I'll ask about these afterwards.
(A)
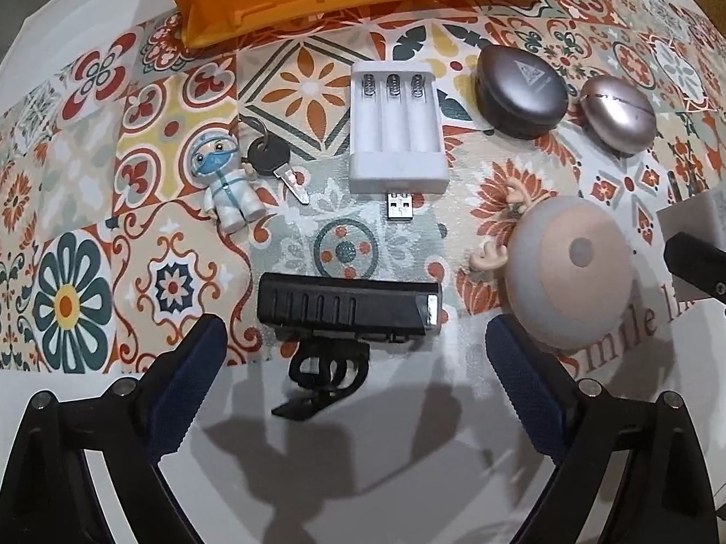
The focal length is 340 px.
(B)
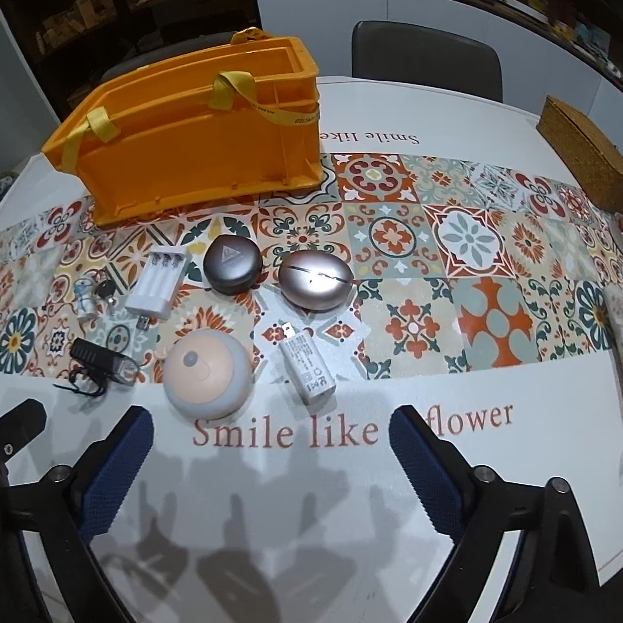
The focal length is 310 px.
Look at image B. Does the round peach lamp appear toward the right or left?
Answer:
left
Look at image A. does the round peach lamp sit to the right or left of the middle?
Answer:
right
